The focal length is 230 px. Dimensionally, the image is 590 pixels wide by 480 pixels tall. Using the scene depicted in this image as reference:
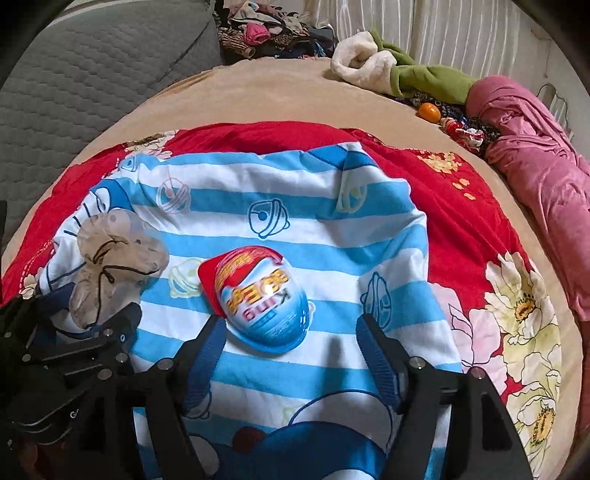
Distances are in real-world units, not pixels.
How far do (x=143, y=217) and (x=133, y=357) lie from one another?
0.421 feet

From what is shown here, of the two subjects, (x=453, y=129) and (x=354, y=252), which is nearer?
(x=354, y=252)

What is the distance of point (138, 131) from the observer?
35.5cm

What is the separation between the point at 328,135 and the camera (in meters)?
0.222

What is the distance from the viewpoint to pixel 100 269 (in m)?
0.122

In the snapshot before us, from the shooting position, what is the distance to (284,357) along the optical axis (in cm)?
13.4

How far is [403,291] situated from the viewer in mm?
114

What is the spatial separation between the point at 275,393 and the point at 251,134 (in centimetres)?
25.5

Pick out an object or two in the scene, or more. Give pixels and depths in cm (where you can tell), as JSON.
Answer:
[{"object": "red floral quilt", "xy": [516, 295]}, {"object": "toy surprise egg", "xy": [264, 295], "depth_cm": 11.2}]

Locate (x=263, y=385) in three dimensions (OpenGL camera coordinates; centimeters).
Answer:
(-1.8, -7.9, -12.4)

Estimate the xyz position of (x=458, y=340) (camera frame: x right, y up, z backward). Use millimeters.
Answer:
(134, -67, -139)

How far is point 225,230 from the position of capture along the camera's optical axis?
0.185 metres

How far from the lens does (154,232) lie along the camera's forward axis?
0.563 feet

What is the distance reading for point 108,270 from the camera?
0.123 m

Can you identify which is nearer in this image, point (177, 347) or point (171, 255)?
point (177, 347)

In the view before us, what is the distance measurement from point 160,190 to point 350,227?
6.53 inches

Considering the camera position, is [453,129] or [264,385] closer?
[264,385]

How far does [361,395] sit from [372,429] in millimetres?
26
